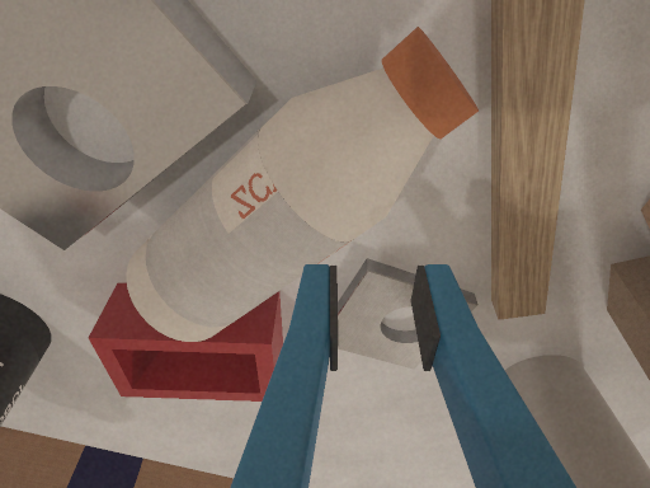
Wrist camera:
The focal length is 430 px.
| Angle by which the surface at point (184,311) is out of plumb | 84° |
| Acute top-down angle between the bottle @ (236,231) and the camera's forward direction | 44° |
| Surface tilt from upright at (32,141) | 0° |
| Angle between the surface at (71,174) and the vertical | 0° |
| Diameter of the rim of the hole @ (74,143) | 4 cm |
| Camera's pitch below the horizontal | 49° |
